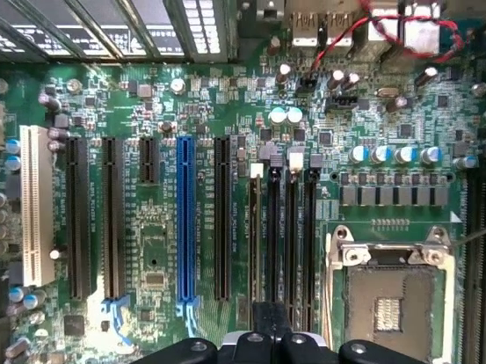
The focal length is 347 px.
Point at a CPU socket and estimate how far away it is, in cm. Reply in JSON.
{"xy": [391, 299], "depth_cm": 19.7}
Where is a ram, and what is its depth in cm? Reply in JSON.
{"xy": [253, 246], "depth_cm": 19.4}
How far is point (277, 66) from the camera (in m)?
0.191
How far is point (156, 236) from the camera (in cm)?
19.6
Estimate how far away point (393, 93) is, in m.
0.190
